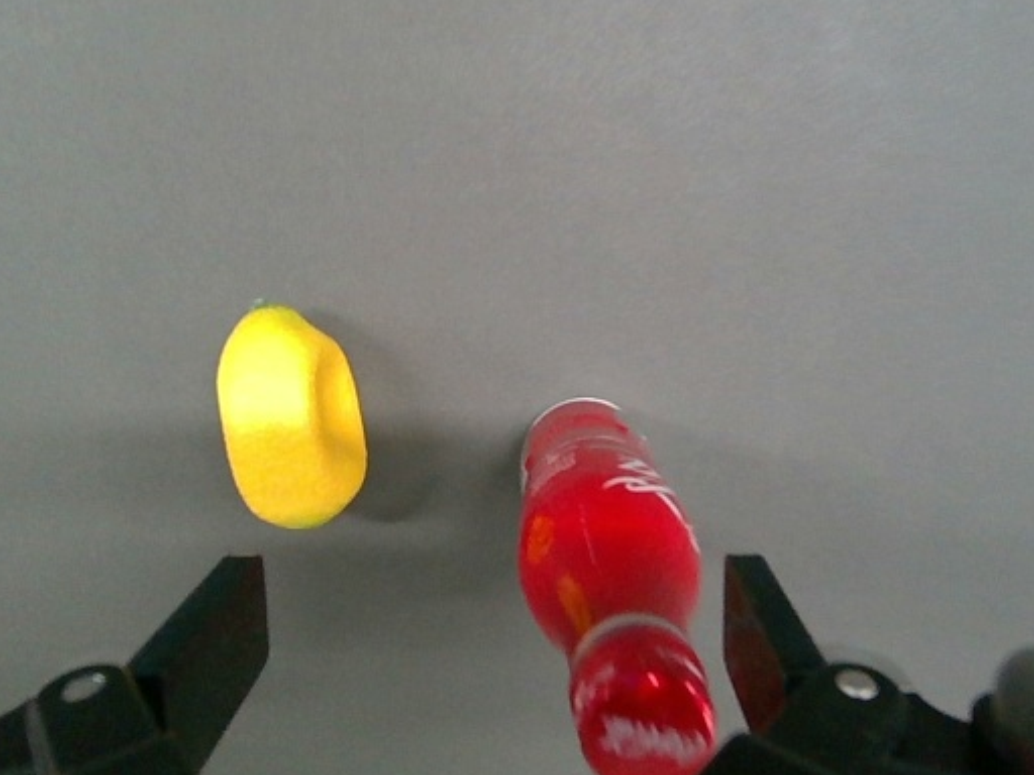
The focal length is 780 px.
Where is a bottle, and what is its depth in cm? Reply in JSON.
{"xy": [606, 568], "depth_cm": 18.3}
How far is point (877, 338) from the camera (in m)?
0.32
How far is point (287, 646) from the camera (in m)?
0.32
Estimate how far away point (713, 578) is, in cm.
32.6
